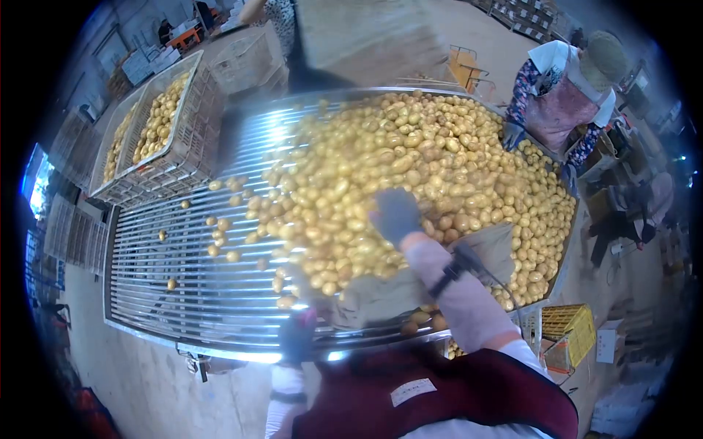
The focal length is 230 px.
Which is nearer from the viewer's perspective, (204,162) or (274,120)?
(204,162)

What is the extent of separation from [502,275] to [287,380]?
1.908 feet

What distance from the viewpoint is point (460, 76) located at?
106.0 centimetres

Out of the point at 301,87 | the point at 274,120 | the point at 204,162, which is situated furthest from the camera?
the point at 301,87

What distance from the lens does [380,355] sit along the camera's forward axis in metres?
0.472

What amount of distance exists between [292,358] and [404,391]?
0.238m

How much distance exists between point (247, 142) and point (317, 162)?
0.365m

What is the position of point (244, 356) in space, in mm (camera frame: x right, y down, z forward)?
(-335, 368, 484)

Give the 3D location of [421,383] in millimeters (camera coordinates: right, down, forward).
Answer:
(83, 229, 257)

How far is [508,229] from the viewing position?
51.7cm

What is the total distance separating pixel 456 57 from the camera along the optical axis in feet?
3.732

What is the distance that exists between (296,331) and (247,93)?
1557mm

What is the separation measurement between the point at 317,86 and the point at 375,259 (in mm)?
952

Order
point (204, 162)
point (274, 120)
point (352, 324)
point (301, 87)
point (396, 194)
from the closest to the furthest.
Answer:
1. point (396, 194)
2. point (352, 324)
3. point (204, 162)
4. point (274, 120)
5. point (301, 87)

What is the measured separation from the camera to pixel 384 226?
1.454 ft

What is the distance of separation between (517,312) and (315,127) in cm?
92.8

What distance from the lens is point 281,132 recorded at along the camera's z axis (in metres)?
0.769

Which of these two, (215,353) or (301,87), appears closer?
(215,353)

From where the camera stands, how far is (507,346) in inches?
9.26

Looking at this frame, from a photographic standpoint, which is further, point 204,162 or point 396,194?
point 204,162

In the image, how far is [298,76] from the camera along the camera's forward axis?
101.1 centimetres

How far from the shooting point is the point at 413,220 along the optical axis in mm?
423

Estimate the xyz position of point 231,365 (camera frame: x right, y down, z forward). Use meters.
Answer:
(-0.620, 0.656, 0.757)
